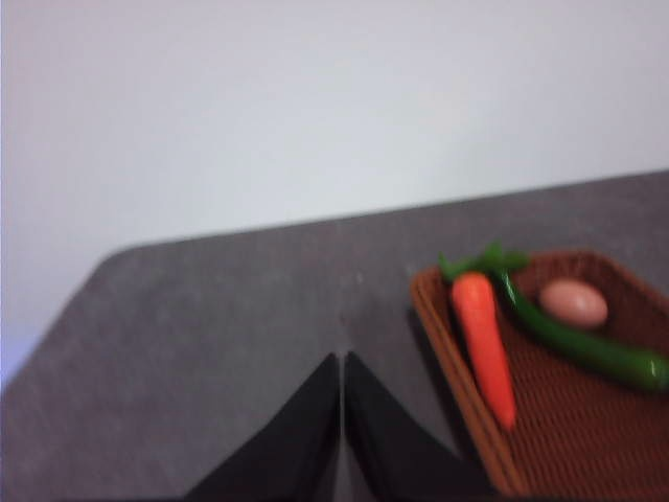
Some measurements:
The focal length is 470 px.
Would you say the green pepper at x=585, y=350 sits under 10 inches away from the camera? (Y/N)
N
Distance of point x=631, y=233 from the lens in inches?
24.4
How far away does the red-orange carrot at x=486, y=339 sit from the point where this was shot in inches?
15.5
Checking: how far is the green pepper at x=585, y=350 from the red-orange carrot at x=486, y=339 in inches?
3.1
